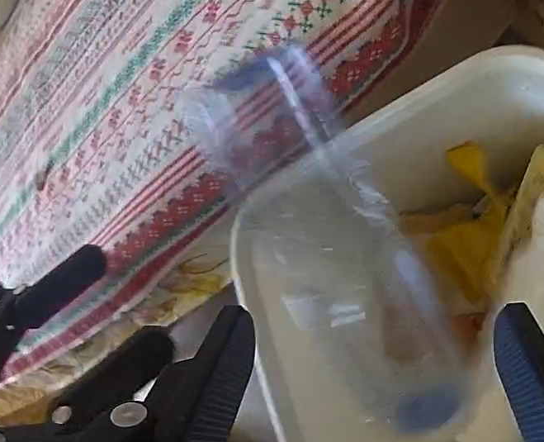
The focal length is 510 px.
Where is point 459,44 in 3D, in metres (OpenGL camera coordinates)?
(0.114, 0.110, -0.287)

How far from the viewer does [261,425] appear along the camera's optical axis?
644mm

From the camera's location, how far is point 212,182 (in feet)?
0.94

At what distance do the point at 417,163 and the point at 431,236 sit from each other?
0.08m

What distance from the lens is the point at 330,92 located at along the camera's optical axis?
0.24 metres

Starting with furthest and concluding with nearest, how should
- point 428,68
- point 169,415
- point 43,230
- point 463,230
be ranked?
1. point 43,230
2. point 463,230
3. point 428,68
4. point 169,415

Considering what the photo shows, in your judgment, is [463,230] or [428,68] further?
[463,230]

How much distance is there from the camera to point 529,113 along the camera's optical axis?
0.26m

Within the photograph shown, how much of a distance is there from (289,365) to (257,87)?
0.532ft

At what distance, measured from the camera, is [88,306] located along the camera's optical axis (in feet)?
1.24

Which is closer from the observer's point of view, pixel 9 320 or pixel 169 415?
pixel 169 415

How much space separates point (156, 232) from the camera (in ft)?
1.04

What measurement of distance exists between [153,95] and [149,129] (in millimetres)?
22

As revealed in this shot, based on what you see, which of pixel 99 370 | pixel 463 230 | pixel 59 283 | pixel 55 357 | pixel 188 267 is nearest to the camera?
pixel 99 370

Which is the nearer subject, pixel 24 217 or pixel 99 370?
pixel 99 370

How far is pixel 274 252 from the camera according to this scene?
0.32m

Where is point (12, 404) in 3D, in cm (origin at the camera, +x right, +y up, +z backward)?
(-32.5, -22.2, -53.7)

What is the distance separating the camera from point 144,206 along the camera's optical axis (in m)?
0.31

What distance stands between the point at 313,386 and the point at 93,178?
0.693 ft

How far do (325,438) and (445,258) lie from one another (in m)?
0.15

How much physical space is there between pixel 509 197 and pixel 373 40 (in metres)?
0.16

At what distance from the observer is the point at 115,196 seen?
33.3cm

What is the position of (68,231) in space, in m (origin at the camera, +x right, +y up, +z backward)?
(-0.161, -0.010, -0.380)
